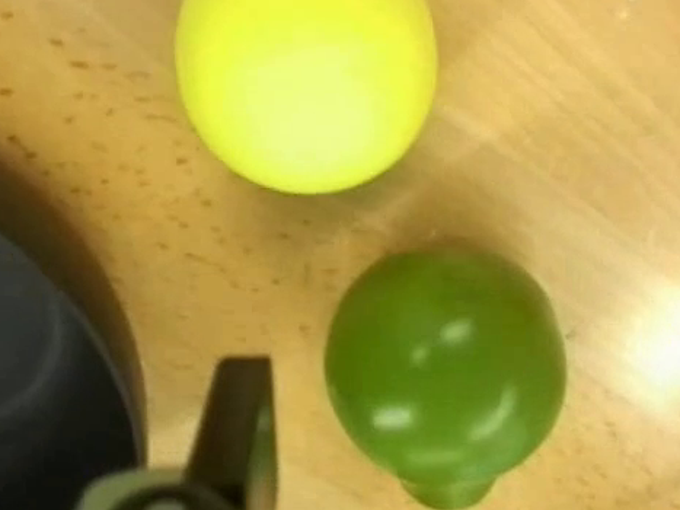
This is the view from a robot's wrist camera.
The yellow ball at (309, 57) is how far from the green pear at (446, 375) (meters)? 0.084 m
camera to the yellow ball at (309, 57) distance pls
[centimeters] 20.5 cm
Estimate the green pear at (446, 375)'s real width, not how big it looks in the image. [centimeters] 6.2 cm
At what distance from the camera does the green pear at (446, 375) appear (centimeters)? 25.4 cm
